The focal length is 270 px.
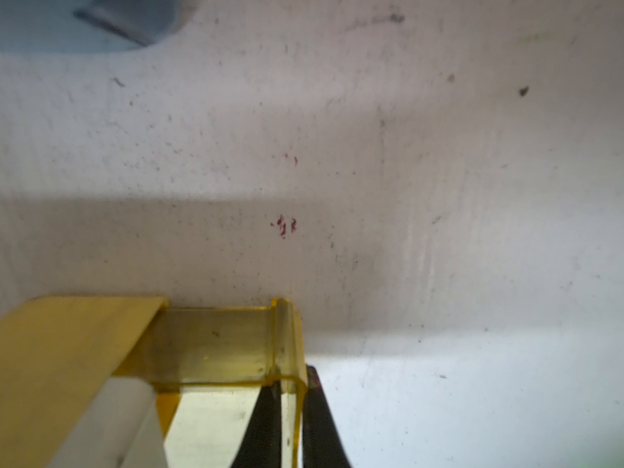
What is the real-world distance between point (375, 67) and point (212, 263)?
0.252ft

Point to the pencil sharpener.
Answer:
(23,371)

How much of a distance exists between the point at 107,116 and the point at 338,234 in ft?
0.256

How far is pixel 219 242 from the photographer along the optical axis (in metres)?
0.090

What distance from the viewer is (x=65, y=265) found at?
0.282 feet

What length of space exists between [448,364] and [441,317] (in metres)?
0.023

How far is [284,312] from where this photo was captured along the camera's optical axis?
0.319 feet

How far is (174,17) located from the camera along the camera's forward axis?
68 mm

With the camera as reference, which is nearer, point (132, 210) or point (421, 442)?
point (132, 210)

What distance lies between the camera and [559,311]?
0.383 feet

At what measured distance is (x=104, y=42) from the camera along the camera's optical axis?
66 mm

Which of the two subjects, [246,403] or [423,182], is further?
[246,403]

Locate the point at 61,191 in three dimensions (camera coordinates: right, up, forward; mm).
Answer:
(-78, 12, 78)

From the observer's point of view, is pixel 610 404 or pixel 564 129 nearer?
pixel 564 129

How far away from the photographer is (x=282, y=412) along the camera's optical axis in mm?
81

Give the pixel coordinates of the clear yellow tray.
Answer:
(216, 346)

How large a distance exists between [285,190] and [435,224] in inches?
2.09

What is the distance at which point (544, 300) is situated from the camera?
0.114m

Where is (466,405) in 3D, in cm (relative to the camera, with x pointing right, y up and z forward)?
(6.9, -7.2, 12.9)
